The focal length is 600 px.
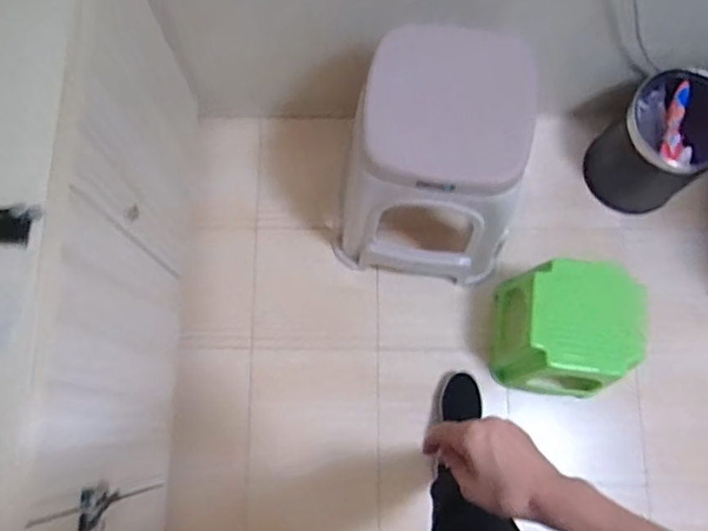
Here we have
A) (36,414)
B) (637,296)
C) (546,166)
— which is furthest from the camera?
(546,166)

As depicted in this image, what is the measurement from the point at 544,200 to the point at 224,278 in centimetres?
74.4

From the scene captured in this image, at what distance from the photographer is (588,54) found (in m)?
1.245

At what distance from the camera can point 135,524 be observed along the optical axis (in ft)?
3.499

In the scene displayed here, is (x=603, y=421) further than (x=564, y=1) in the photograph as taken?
Yes

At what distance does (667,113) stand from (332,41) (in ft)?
2.323

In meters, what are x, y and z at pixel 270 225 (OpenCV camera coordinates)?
(-0.197, -0.092, 1.406)

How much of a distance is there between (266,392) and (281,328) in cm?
14.4

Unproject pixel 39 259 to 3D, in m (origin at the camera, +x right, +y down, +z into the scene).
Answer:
(-0.362, -0.006, 0.683)

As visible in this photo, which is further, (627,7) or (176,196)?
(176,196)

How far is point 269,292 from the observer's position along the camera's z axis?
1366 millimetres

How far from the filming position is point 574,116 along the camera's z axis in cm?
136.3

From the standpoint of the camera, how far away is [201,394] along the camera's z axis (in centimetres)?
126.0

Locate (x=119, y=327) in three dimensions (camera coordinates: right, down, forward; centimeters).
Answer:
(-38.7, 10.2, 97.5)

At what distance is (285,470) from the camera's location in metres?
1.263

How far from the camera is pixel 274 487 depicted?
1.249m

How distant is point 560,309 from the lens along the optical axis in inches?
43.25

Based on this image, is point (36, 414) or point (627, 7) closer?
point (36, 414)

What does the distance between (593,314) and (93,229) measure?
0.848m

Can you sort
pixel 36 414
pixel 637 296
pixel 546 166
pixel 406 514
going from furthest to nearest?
pixel 546 166 > pixel 406 514 > pixel 637 296 > pixel 36 414

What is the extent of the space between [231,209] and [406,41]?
23.53 inches

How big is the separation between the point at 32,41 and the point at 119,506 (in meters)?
0.752

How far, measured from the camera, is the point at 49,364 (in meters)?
0.706
